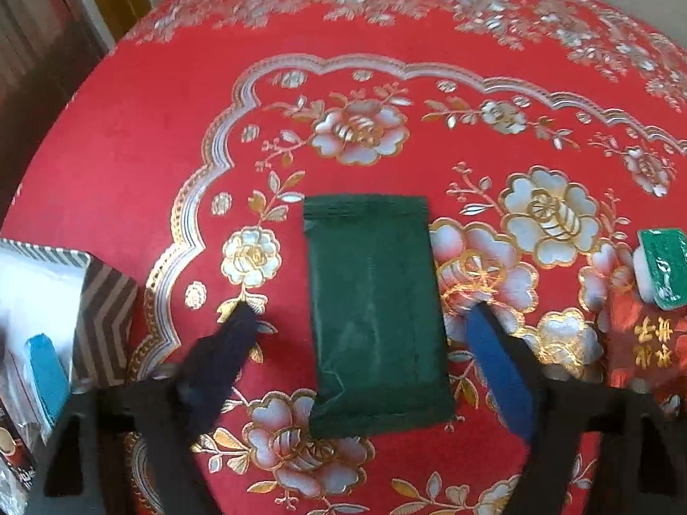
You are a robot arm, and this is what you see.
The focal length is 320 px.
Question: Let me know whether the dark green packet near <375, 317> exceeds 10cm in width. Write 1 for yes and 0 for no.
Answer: 0

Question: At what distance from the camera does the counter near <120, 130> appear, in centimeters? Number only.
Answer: 17.3

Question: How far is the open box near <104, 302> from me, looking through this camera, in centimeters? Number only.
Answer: 9.7

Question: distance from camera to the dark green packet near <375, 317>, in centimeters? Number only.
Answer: 11.2

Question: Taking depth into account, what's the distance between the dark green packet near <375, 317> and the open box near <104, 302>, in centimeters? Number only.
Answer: 11.1

